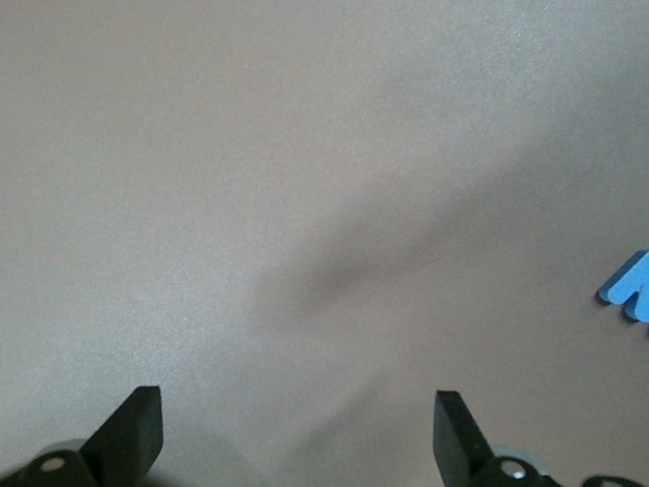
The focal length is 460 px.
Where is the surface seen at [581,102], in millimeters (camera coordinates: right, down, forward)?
(118, -65, 210)

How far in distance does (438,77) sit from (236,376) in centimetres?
17.5

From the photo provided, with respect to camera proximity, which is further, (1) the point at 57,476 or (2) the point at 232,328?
(2) the point at 232,328

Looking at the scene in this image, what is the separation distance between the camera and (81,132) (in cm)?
23.0

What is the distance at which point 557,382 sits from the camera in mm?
221

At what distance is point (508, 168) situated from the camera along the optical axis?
0.706ft

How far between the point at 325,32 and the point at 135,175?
4.55 inches

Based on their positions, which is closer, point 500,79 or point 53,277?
point 500,79

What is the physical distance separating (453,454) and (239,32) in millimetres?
199

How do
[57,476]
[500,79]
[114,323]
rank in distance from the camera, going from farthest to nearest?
[114,323] > [500,79] > [57,476]

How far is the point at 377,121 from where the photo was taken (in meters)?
0.218

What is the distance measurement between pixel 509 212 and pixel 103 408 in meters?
0.227

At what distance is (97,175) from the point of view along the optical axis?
9.10 inches

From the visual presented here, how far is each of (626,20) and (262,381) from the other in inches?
9.46

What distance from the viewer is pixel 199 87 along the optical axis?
0.734 feet

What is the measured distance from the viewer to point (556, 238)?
21.6 cm

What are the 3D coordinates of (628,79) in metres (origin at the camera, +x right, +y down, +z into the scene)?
(0.139, -0.075, 0.208)

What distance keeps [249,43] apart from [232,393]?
0.564 feet

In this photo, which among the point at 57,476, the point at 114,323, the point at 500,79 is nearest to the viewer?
the point at 57,476

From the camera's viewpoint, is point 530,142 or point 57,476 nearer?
point 57,476

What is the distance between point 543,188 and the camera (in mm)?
215

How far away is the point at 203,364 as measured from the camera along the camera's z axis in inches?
9.23

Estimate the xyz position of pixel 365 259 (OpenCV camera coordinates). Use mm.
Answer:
(20, 7, 224)
